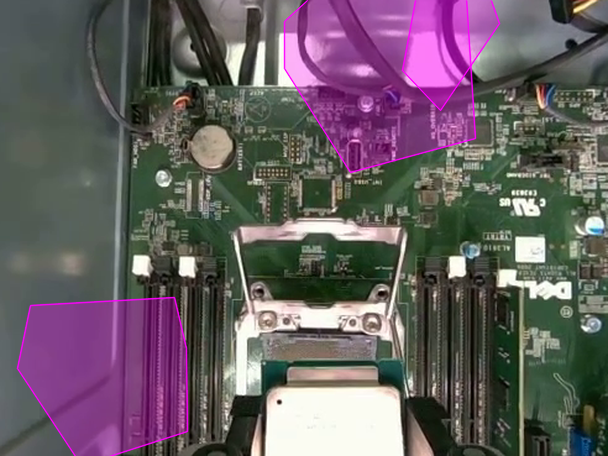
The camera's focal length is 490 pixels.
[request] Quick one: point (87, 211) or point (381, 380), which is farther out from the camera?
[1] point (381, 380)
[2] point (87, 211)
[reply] [2]
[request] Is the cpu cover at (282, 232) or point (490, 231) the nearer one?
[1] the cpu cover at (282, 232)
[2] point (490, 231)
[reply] [1]
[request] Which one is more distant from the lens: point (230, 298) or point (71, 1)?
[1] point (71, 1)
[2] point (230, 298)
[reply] [2]
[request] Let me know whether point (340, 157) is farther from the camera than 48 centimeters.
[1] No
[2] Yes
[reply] [1]
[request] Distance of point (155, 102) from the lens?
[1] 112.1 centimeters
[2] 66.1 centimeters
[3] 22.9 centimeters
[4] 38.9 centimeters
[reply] [3]
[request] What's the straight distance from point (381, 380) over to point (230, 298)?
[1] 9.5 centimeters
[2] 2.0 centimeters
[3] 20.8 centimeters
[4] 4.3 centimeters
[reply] [1]
